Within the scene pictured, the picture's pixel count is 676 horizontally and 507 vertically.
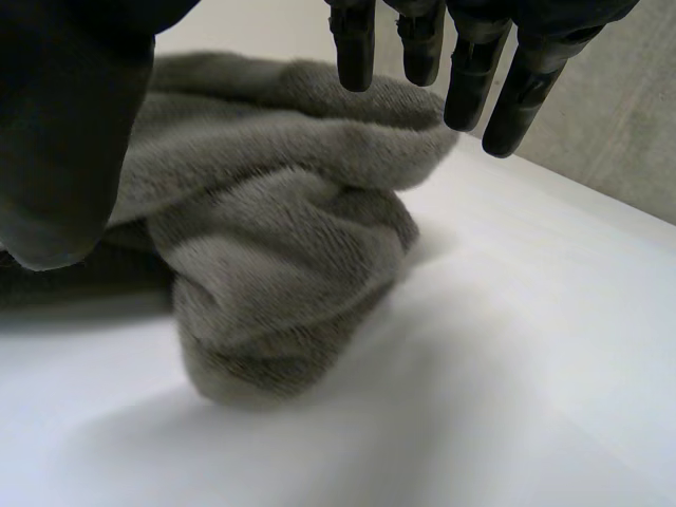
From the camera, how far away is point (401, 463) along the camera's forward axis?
0.531 ft

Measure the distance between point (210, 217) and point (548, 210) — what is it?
44.4 centimetres

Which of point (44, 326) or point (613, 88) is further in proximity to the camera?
point (613, 88)

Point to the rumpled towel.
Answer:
(276,233)

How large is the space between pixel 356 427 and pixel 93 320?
12.7cm

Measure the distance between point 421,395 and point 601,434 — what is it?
9.1 centimetres

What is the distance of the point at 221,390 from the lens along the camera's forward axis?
0.17 m

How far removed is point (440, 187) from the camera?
466mm

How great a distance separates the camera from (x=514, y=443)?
18.3cm

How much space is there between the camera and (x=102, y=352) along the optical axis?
6.90 inches

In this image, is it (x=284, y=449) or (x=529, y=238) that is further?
(x=529, y=238)

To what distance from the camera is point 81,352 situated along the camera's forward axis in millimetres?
173

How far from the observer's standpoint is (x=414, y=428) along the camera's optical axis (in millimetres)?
178

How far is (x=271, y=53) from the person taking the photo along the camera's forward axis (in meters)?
0.82

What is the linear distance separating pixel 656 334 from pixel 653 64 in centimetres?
46.8

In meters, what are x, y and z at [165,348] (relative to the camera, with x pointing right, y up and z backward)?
(-0.075, -0.044, -0.185)

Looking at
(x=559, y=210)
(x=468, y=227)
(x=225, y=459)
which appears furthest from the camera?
(x=559, y=210)

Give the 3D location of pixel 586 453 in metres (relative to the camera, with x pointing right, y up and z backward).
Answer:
(0.115, -0.093, -0.188)
